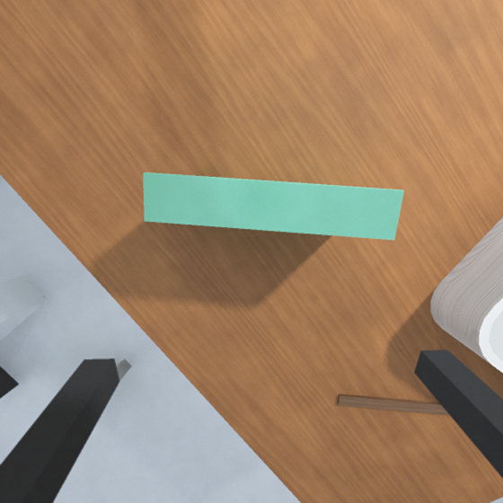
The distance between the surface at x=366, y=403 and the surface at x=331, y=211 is 26 centimeters.
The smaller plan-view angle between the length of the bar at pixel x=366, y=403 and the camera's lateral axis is 3 degrees.
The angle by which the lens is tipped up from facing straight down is 12 degrees.
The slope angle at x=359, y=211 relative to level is 0 degrees.
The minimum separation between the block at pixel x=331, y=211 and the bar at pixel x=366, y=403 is 20 centimeters.
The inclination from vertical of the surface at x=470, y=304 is 0 degrees.
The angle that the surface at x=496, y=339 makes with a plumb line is 90 degrees.
